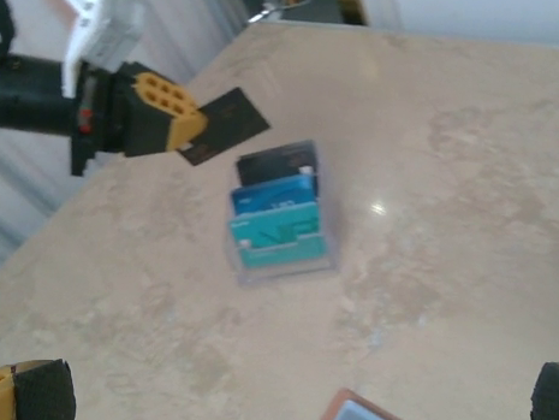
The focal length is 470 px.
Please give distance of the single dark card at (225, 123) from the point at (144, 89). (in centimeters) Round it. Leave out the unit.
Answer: 7
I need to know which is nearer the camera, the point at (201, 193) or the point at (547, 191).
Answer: point at (547, 191)
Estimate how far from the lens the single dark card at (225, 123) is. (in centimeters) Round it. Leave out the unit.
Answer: 41
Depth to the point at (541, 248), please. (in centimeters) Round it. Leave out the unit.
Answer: 39
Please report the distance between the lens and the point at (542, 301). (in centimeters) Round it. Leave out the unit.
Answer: 36
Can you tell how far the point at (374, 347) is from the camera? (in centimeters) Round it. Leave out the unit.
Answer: 39
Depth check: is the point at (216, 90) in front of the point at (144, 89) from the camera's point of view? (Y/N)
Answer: N
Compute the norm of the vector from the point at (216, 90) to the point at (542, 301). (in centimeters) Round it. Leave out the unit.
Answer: 57
